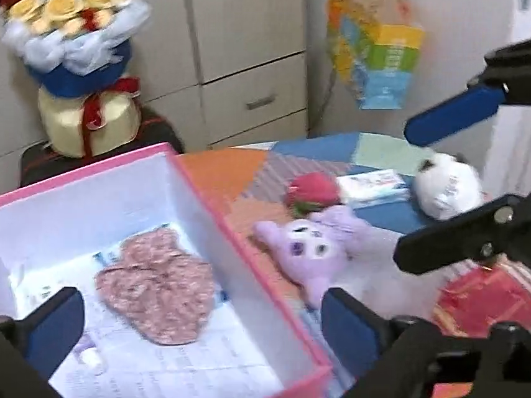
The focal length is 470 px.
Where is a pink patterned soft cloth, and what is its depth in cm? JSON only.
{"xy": [156, 291], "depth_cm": 37.4}
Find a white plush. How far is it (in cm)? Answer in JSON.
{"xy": [446, 182], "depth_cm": 44.9}
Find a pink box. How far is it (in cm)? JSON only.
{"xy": [258, 275], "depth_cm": 32.1}
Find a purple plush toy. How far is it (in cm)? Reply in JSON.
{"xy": [311, 244], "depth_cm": 43.0}
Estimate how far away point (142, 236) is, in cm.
43.0
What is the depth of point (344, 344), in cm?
12.0
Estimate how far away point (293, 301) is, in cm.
42.7
